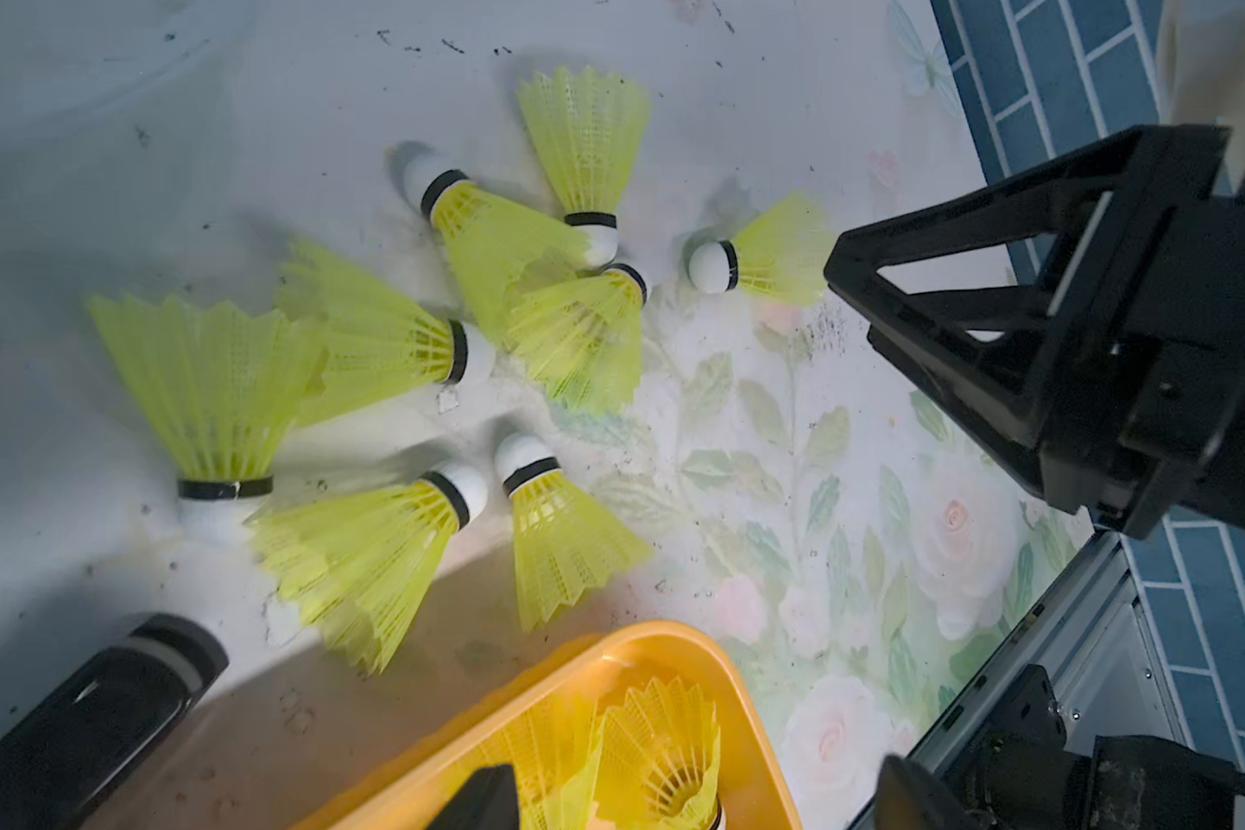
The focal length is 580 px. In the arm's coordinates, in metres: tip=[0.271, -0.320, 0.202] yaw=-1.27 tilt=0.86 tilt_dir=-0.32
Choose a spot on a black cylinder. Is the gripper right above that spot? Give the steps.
Black cylinder: at (46, 751)
Spot straight below the gripper: (445, 645)
Error right in the picture: about -0.108 m
Error up in the picture: about -0.015 m
Picture right, in the arm's axes = (cos(yaw), sin(yaw)) = (cos(-1.27), sin(-1.27)) = (0.296, -0.955)
Picture up, in the arm's axes = (-sin(yaw), cos(yaw)) = (0.955, 0.296)
Move = error right * picture right + error up * picture up = -0.108 * (0.296, -0.955) + (-0.015) * (0.955, 0.296) = (-0.046, 0.099) m
Target = tip + move = (0.271, -0.320) + (-0.046, 0.099) = (0.225, -0.221) m
Distance to move = sqrt((-0.046)^2 + 0.099^2) = 0.109 m
Lined up (within 0.02 m)? 0.109 >= 0.02, so no
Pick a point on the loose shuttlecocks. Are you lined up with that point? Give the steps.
Loose shuttlecocks: at (513, 248)
Spot straight below the gripper: (445, 645)
Error right in the picture: about 0.007 m
Error up in the picture: about 0.157 m
Picture right, in the arm's axes = (cos(yaw), sin(yaw)) = (cos(-1.27), sin(-1.27)) = (0.296, -0.955)
Picture up, in the arm's axes = (-sin(yaw), cos(yaw)) = (0.955, 0.296)
Move = error right * picture right + error up * picture up = 0.007 * (0.296, -0.955) + 0.157 * (0.955, 0.296) = (0.152, 0.040) m
Target = tip + move = (0.271, -0.320) + (0.152, 0.040) = (0.423, -0.280) m
Distance to move = sqrt(0.152^2 + 0.040^2) = 0.157 m
Lined up (within 0.02 m)? 0.157 >= 0.02, so no
